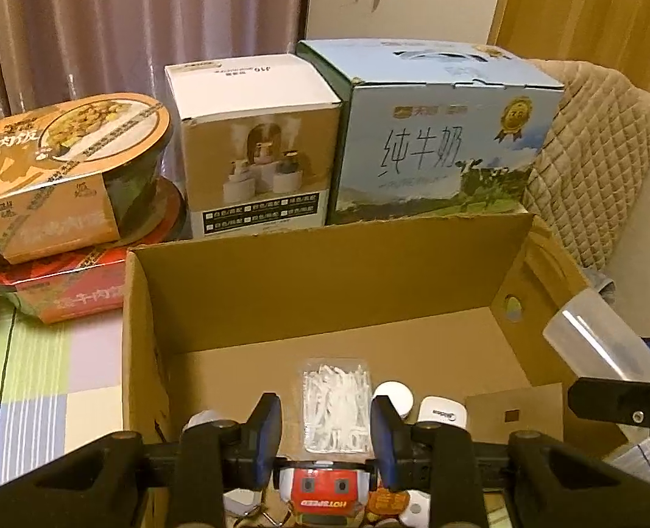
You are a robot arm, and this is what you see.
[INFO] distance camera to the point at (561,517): 6 centimeters
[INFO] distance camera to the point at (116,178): 28 centimeters
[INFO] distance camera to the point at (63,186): 27 centimeters
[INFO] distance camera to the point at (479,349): 42 centimeters
